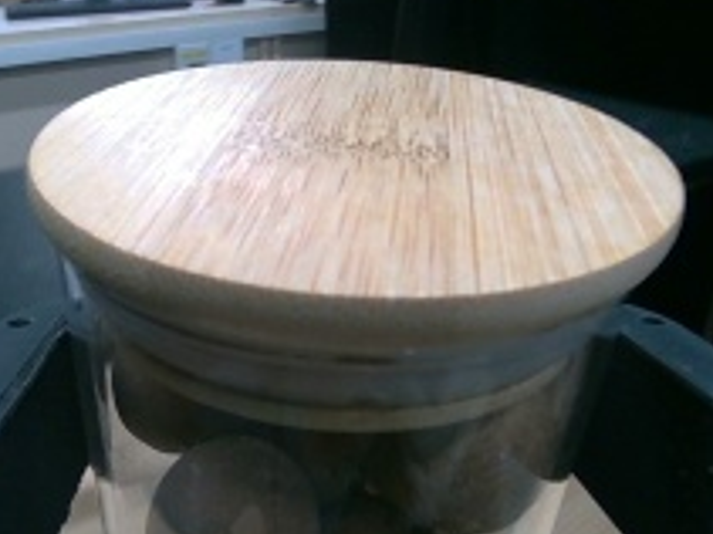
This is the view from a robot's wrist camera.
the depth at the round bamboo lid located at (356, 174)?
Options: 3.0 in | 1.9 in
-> 3.0 in
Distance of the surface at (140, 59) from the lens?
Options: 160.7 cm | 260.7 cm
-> 160.7 cm
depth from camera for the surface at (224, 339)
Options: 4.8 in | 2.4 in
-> 2.4 in
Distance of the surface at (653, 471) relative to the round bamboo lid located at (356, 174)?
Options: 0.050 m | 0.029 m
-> 0.050 m
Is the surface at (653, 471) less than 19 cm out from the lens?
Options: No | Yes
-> Yes
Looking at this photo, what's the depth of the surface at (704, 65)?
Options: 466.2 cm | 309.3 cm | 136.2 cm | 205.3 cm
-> 136.2 cm
